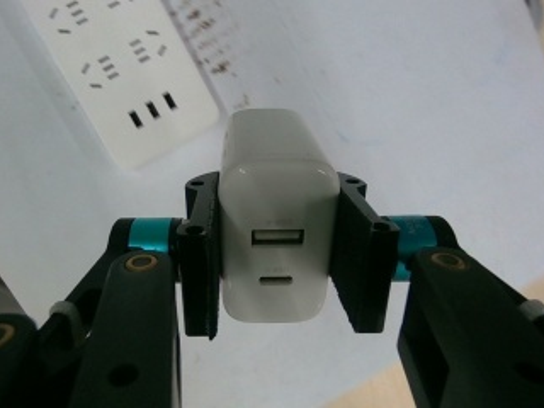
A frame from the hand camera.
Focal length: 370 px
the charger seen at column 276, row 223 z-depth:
3.9 inches.
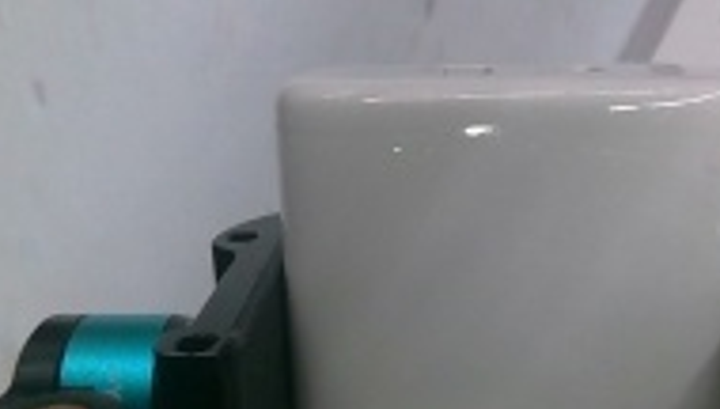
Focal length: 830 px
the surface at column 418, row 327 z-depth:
3.5 inches.
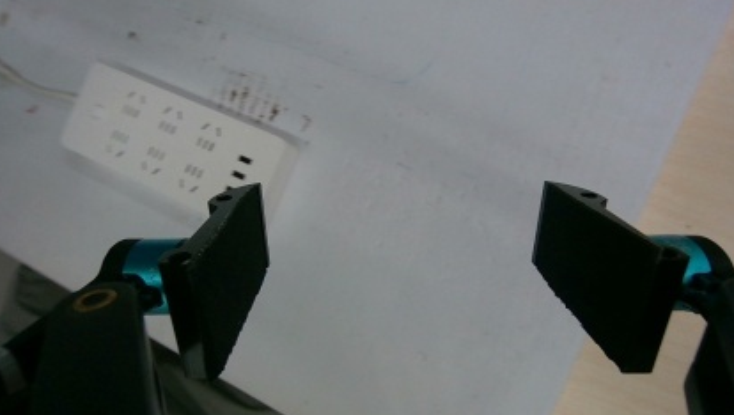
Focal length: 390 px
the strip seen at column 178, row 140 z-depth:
13.2 inches.
